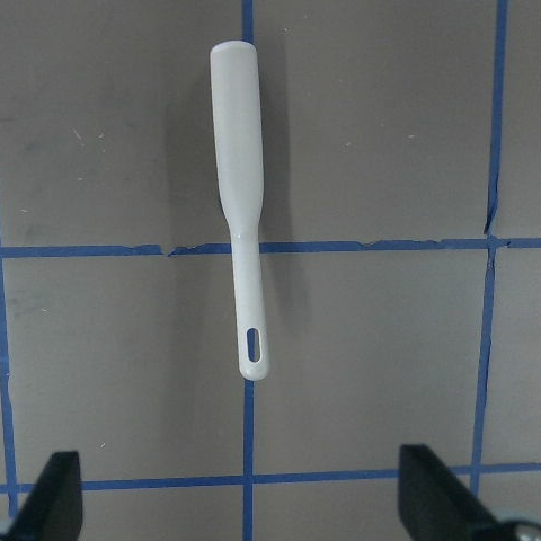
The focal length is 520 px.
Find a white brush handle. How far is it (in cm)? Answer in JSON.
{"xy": [233, 59], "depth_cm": 41.7}
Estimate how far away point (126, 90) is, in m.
0.467
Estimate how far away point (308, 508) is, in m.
0.541
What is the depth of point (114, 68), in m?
0.464
